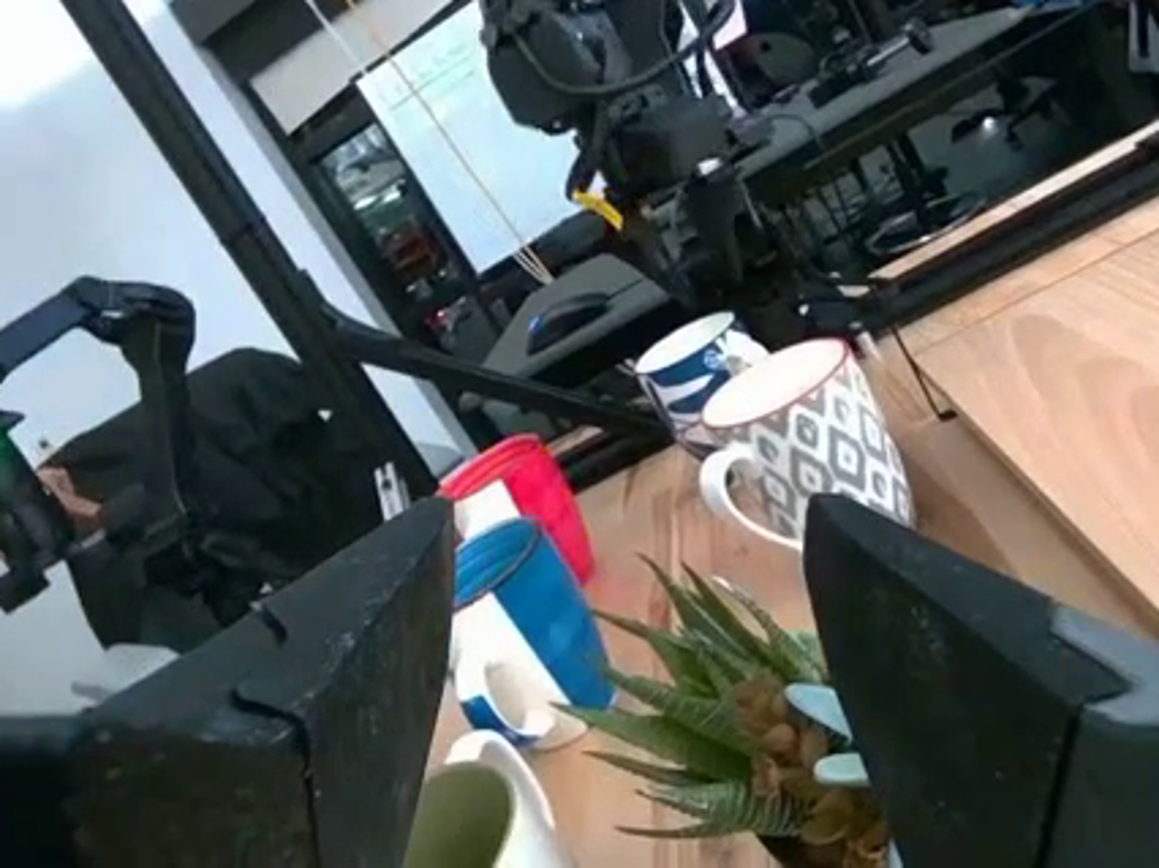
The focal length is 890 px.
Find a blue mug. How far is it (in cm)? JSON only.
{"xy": [529, 662], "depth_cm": 44.4}
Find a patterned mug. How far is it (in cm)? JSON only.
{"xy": [790, 417], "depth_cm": 42.6}
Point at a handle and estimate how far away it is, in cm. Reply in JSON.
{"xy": [716, 469], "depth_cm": 44.1}
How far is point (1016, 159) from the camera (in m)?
3.021
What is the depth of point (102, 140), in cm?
268.7
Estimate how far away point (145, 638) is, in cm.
150.3
